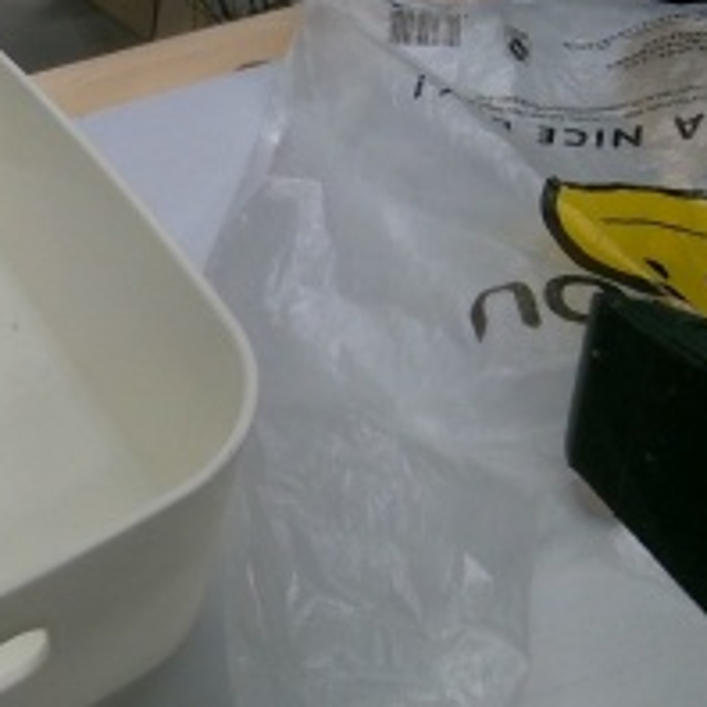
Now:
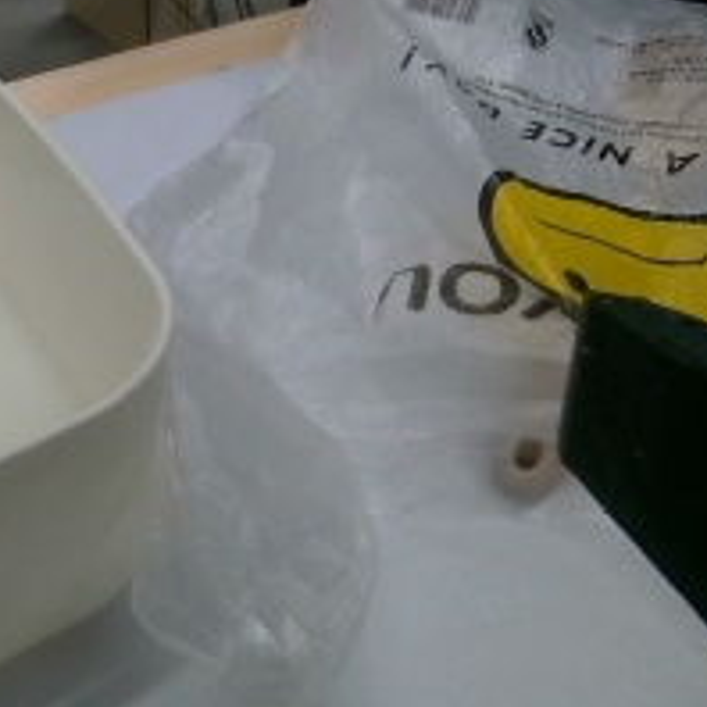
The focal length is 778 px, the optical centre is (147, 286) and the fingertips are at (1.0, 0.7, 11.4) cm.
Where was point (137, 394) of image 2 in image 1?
[224, 471]
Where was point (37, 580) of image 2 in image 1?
[108, 647]
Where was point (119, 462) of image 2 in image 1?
[202, 530]
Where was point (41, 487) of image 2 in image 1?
[123, 567]
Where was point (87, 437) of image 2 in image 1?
[175, 516]
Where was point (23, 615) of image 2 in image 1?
[89, 679]
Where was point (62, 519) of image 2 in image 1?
[140, 592]
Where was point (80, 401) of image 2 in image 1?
[146, 460]
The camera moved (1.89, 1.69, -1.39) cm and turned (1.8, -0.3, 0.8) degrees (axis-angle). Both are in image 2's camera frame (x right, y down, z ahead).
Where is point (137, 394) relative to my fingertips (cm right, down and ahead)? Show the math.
In image 1: (224, 471)
Lens distortion: small
Corrected for the turn = (224, 471) rotated by (-1.8, 0.3, -0.8) degrees = (232, 496)
Parallax in y = 496 − 394 = 102 px
Pixels from centre = 496 − 286 = 210 px
Depth = (focal length × move down − pixels from centre × move ahead) ÷ parallax = (778 × 1.69 − 210 × (-1.39)) ÷ 102 = (1314.82 − (-291.9)) ÷ 102 = 1606.72 ÷ 102 = 15.8 cm
Right of the camera = (x − centre x) × depth ÷ focal length = (137 − 147) × 15.8 ÷ 778 = -0.2 cm
Down from the camera = (y − centre y) × depth ÷ focal length = (394 − 286) × 15.8 ÷ 778 = 2.2 cm
From the fingertips = (right, down, depth) − fingertips = (-0.2, 2.2, 15.8) − (1.0, 0.7, 11.4) = (-1.2, 1.5, 4.4) cm
Between the fingers? no
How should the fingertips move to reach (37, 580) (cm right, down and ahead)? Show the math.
In image 1: (108, 647)
Lens distortion: small
Corrected for the turn = (108, 647) rotated by (-1.8, 0.3, -0.8) degrees = (117, 678)
Parallax in y = 678 − 580 = 98 px
Pixels from centre = 678 − 286 = 392 px
Depth = (focal length × move down − pixels from centre × move ahead) ÷ parallax = (778 × 1.69 − 392 × (-1.39)) ÷ 98 = (1314.82 − (-544.88)) ÷ 98 = 1859.7 ÷ 98 = 19.0 cm
Right of the camera = (x − centre x) × depth ÷ focal length = (37 − 147) × 19.0 ÷ 778 = -2.7 cm
Down from the camera = (y − centre y) × depth ÷ focal length = (580 − 286) × 19.0 ÷ 778 = 7.2 cm
From the fingertips = (right, down, depth) − fingertips = (-2.7, 7.2, 19.0) − (1.0, 0.7, 11.4) = (-3.7, 6.5, 7.6) cm
Between the fingers? no
